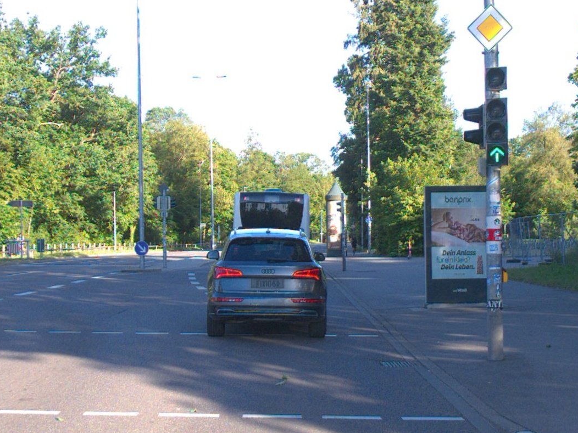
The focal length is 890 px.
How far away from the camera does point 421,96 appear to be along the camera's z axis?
244 feet

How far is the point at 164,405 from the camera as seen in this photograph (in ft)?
27.1

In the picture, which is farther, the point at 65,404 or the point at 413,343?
the point at 413,343

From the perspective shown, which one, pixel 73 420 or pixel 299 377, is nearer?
pixel 73 420

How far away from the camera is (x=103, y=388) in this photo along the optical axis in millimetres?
9064

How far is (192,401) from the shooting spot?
8.44 m

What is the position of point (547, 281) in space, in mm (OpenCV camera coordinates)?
(6987, 1669, 23872)

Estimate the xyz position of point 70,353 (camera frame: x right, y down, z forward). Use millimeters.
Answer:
(-2873, 1722, 11698)

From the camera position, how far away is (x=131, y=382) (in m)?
9.57

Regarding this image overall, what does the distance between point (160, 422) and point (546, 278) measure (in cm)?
1988

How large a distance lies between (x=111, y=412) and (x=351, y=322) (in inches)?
349

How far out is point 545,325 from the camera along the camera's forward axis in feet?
46.7

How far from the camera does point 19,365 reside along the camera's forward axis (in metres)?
10.6

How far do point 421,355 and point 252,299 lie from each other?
2547 mm

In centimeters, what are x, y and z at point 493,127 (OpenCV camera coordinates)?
(252, -105, 1092)

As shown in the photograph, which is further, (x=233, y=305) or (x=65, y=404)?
(x=233, y=305)

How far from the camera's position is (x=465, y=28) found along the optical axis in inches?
444

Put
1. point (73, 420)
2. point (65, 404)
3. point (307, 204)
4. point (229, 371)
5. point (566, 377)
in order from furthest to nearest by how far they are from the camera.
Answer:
point (307, 204) → point (229, 371) → point (566, 377) → point (65, 404) → point (73, 420)

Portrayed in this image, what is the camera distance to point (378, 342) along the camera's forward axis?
13414 millimetres

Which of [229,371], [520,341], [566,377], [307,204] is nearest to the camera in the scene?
[566,377]

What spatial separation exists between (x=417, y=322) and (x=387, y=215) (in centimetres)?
5789

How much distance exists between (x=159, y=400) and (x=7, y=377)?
2.13m

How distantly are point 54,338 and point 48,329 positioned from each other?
5.38 ft
